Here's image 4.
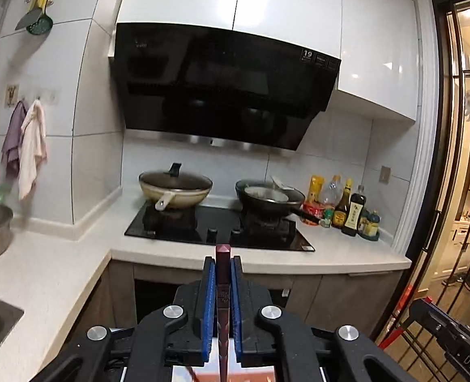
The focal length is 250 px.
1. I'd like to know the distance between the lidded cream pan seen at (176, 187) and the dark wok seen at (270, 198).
40.2 centimeters
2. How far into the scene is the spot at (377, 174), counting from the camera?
130.9 centimeters
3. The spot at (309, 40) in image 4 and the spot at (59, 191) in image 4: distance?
108.0 centimeters
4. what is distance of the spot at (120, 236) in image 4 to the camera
82.3 centimeters
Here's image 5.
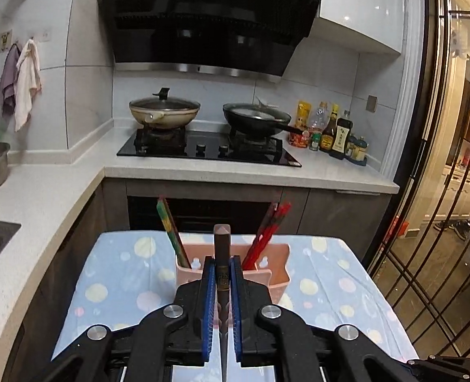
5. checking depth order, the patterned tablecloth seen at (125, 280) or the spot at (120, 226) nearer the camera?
The patterned tablecloth seen at (125, 280)
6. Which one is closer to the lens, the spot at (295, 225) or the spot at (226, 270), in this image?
The spot at (226, 270)
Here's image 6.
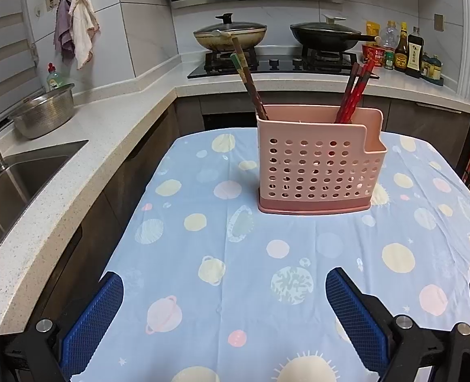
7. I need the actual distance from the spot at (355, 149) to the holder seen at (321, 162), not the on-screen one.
4.9 centimeters
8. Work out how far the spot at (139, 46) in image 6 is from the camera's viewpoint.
78.4 centimeters
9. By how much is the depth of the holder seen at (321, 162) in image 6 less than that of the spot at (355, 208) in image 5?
76.5 centimeters
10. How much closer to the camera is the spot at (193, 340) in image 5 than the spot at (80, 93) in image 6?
73.8 centimeters
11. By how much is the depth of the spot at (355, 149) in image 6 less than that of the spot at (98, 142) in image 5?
69.4 centimeters
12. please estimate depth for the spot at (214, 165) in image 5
91.1 centimeters
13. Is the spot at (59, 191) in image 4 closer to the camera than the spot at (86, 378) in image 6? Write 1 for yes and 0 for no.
0
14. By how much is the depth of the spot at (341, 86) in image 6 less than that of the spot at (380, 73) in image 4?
16.2 centimeters
